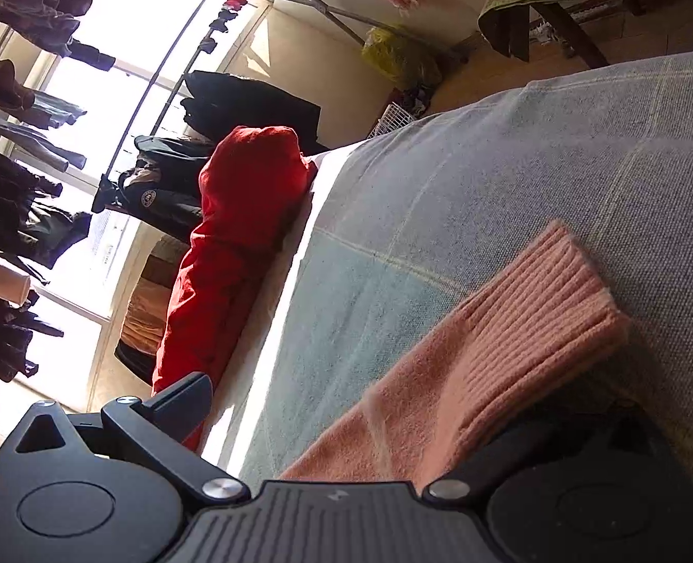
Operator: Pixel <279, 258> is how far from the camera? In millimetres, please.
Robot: approximately 608 millimetres
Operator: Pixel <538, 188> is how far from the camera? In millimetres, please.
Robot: approximately 160 millimetres
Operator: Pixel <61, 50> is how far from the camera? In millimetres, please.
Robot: approximately 1268 millimetres
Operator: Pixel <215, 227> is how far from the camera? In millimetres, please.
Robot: approximately 630 millimetres
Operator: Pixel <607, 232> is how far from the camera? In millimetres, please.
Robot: approximately 116 millimetres
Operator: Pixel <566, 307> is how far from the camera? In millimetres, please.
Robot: approximately 89 millimetres
